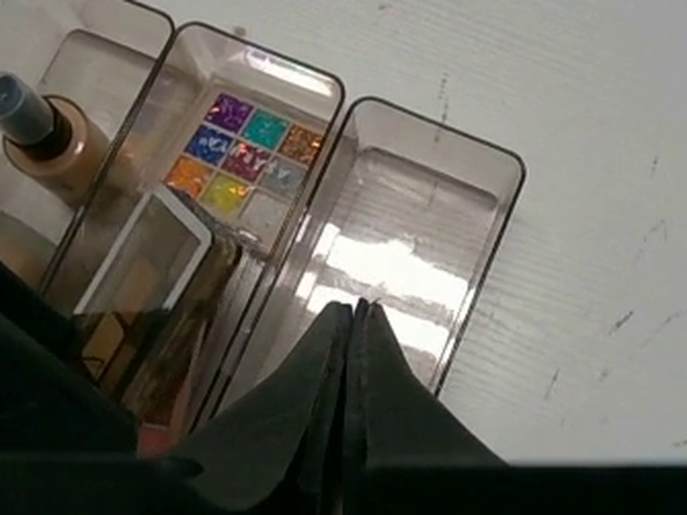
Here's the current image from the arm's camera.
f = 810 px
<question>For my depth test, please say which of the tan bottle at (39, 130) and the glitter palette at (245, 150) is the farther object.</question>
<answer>glitter palette</answer>
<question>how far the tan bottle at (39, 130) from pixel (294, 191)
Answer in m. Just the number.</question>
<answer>0.110</answer>
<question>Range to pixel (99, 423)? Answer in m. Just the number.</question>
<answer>0.226</answer>
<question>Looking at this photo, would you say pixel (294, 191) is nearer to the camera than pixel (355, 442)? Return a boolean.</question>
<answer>False</answer>
